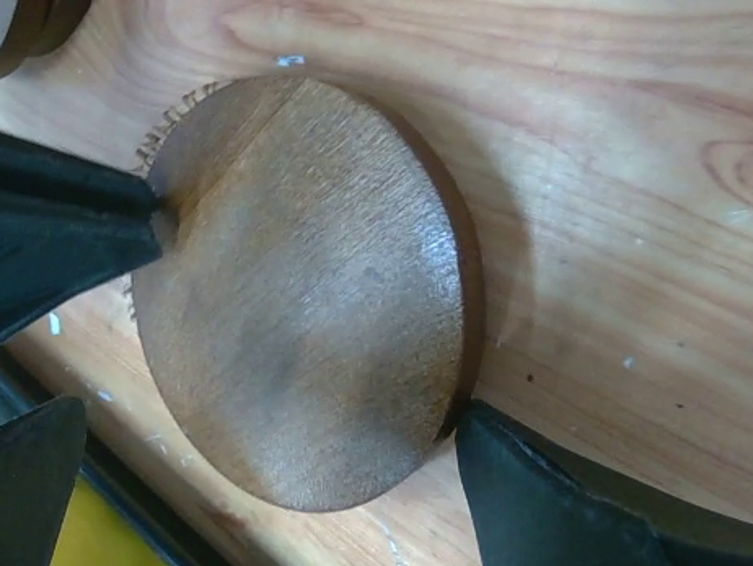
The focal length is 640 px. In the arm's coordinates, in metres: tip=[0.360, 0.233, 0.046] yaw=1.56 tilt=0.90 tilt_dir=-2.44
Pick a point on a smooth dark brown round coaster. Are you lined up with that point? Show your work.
Smooth dark brown round coaster: at (312, 302)
Going straight down, the gripper lands at: (299, 402)
Gap right in the picture ≈ 0.004 m
Gap up in the picture ≈ 0.026 m
Picture right, in the arm's axes = (cos(yaw), sin(yaw)) = (cos(1.56), sin(1.56)) = (0.011, 1.000)
Picture up, in the arm's axes = (-sin(yaw), cos(yaw)) = (-1.000, 0.011)
Move = gap right × picture right + gap up × picture up = 0.004 × (0.011, 1.000) + 0.026 × (-1.000, 0.011) = (-0.026, 0.004) m
Goal = tip + move = (0.360, 0.233) + (-0.026, 0.004) = (0.334, 0.237) m
Distance to move = √((-0.026)² + 0.004²) = 0.026 m
Lined up (within 0.02 m)? 0.026 ≥ 0.02, so no
